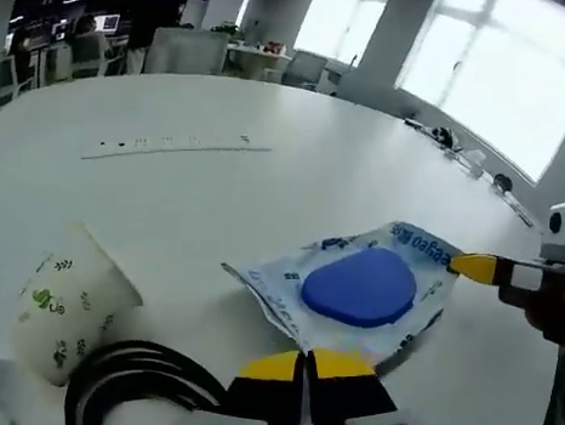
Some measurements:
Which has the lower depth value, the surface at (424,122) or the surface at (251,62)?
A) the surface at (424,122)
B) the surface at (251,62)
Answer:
A) the surface at (424,122)
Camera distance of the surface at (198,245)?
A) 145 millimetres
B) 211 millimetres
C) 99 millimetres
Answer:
B) 211 millimetres
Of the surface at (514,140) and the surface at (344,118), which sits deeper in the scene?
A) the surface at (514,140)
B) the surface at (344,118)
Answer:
A) the surface at (514,140)
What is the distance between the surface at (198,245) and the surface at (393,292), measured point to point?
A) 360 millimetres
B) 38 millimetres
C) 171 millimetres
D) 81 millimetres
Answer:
C) 171 millimetres
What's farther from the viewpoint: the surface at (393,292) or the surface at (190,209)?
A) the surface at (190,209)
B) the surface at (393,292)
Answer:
A) the surface at (190,209)
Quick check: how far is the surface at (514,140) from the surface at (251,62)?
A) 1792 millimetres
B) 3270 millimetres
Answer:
B) 3270 millimetres
